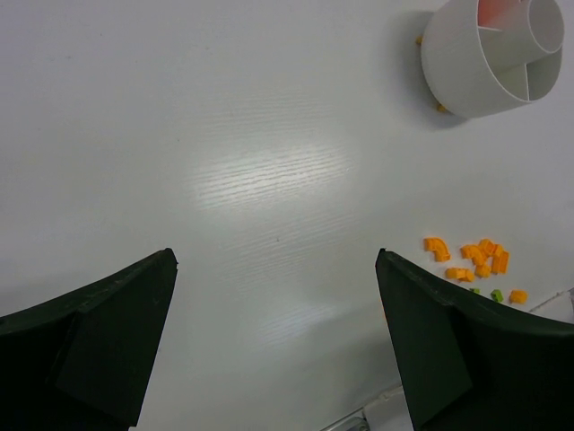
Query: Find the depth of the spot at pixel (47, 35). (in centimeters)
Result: 27.7
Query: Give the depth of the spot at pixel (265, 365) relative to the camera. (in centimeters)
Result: 34.3
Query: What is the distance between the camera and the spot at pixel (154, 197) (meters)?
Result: 0.306
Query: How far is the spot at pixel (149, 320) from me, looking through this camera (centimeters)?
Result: 12.3
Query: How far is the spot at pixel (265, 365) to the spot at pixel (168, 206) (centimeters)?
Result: 17.9
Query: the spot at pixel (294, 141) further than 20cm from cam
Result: yes
